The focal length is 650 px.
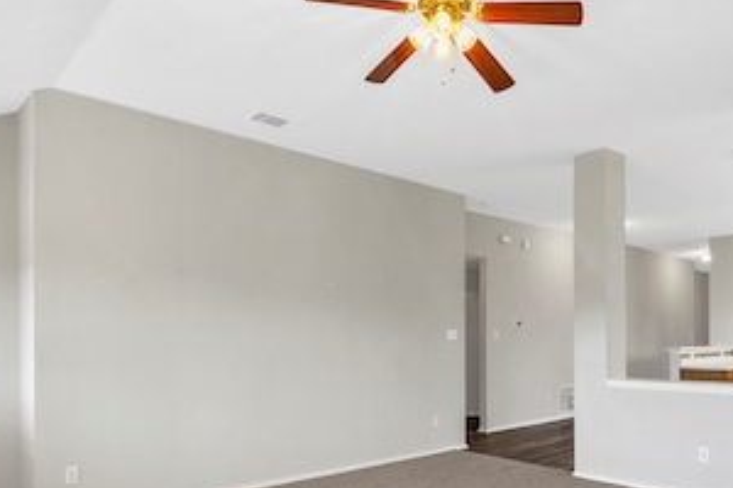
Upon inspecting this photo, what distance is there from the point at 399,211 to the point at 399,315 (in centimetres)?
98

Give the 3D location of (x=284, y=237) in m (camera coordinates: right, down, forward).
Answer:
(-0.62, -0.02, 5.30)

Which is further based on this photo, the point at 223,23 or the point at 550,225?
the point at 550,225

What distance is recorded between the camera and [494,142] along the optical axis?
499 cm

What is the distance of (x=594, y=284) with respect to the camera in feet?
16.5

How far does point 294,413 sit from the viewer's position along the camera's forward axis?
16.9 ft

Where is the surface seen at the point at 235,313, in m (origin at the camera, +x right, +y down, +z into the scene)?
(-0.94, 0.54, 4.95)

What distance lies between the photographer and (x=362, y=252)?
580 cm

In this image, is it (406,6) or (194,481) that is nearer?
(406,6)

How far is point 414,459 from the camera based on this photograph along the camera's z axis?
5.77 meters

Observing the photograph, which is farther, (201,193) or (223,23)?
(201,193)

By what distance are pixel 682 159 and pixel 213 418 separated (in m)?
4.25

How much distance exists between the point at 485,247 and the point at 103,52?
494 cm

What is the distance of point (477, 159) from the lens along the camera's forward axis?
17.9ft

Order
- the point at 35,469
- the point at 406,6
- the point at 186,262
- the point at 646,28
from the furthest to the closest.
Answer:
the point at 186,262 → the point at 35,469 → the point at 646,28 → the point at 406,6

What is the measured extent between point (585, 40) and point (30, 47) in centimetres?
273

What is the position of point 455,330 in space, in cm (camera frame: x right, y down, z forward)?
(93, 90, 648)

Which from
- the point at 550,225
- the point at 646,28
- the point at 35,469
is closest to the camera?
the point at 646,28

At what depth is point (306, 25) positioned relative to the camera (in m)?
3.28

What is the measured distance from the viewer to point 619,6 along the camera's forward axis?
2913 mm

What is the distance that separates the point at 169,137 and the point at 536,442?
4.58 metres

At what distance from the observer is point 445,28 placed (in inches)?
101

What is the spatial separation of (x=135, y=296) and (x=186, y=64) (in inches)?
62.4
